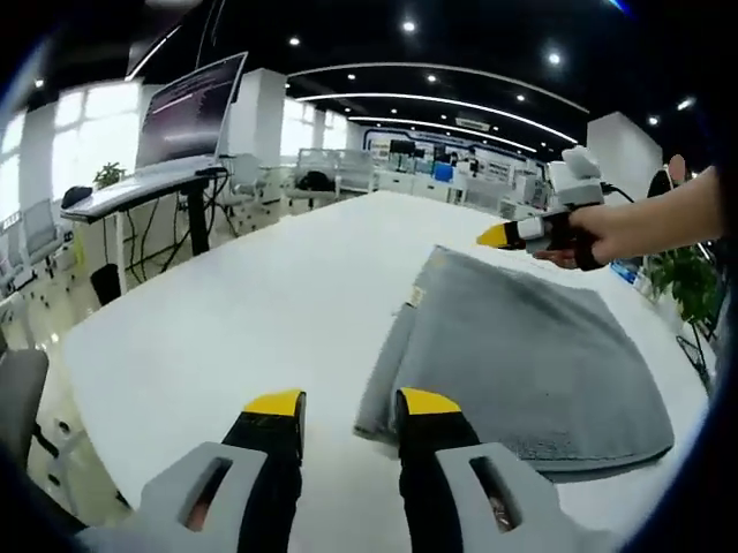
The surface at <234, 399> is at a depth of 127 millimetres.
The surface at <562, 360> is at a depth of 176 millimetres.
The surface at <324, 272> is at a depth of 293 millimetres.
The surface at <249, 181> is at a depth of 2785 millimetres.
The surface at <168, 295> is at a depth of 209 millimetres.
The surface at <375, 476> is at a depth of 96 millimetres.
